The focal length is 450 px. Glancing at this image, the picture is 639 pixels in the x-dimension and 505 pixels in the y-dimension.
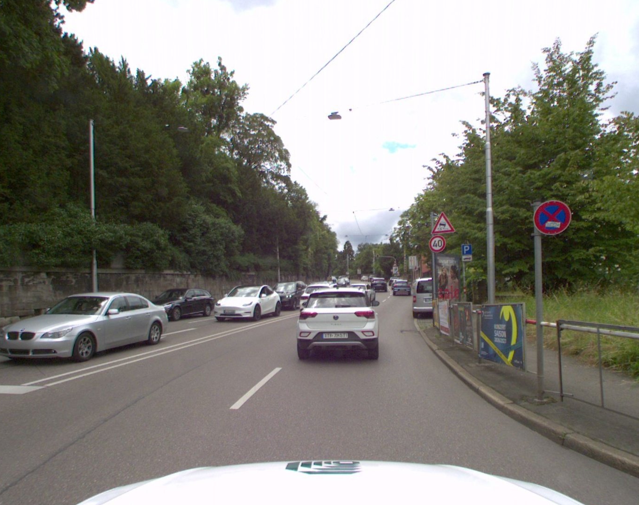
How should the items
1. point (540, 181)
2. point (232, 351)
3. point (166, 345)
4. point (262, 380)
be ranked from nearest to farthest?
point (262, 380) → point (232, 351) → point (166, 345) → point (540, 181)

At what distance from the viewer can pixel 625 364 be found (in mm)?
6762

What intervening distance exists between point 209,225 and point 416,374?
23.7m

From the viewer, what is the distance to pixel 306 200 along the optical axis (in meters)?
69.2

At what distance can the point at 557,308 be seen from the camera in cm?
1261

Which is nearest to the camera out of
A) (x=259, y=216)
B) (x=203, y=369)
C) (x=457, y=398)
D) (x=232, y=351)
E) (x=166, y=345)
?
(x=457, y=398)

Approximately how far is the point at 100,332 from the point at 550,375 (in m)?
9.08

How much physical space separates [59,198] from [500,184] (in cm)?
1899

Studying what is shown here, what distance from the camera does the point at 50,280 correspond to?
18.3 m

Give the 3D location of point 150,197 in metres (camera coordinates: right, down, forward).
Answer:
(-8.55, -2.71, 23.17)

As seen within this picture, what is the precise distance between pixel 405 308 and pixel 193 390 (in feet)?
69.3

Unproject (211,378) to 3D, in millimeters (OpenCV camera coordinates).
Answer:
(-1871, 2156, 7668)

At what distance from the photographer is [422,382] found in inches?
284

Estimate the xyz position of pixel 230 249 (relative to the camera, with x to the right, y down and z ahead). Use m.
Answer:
(-6.40, -0.15, 32.73)

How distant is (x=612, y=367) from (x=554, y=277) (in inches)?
562

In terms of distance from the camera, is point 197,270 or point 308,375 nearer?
point 308,375

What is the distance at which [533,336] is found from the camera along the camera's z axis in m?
10.2

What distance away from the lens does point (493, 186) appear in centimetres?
2022

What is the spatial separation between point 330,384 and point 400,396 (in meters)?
1.24

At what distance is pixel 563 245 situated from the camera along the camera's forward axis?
21394mm

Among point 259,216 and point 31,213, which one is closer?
point 31,213

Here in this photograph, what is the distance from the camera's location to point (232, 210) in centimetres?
3781

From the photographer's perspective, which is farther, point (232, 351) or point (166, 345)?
point (166, 345)
